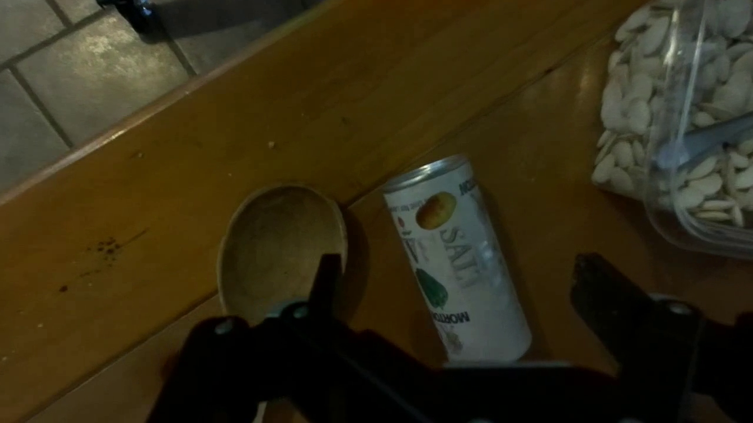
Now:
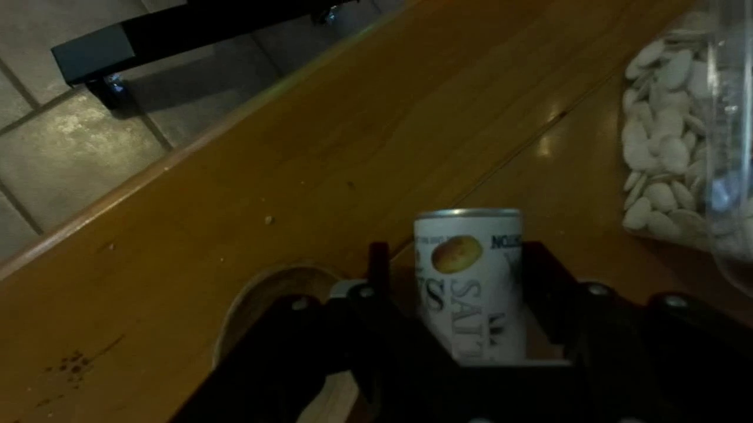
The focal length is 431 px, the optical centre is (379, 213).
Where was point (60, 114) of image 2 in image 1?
[91, 35]
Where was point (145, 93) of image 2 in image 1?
[173, 19]
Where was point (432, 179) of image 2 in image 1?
[418, 121]
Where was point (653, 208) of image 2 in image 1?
[615, 164]
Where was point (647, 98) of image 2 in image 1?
[628, 61]
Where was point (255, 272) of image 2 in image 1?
[257, 188]
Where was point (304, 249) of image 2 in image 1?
[300, 173]
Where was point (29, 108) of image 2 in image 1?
[62, 26]
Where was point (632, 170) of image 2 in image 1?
[605, 128]
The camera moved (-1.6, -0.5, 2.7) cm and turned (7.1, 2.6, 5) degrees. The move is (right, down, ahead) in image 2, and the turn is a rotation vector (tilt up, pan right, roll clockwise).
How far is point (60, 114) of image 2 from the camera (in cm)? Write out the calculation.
In image 1: (91, 35)
Lens distortion: small
Without the rotation = (91, 35) rotated by (-7.1, -2.6, -5) degrees = (62, 116)
Disparity in x = 62 − 60 = 2 px, too small to triangulate
Depth ≈ 91.3 cm
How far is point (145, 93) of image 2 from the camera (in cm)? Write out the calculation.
In image 1: (173, 19)
Lens distortion: small
Without the rotation = (173, 19) rotated by (-7.1, -2.6, -5) degrees = (145, 95)
Disparity in y = 95 − 93 = 2 px, too small to triangulate
Depth ≈ 95.2 cm
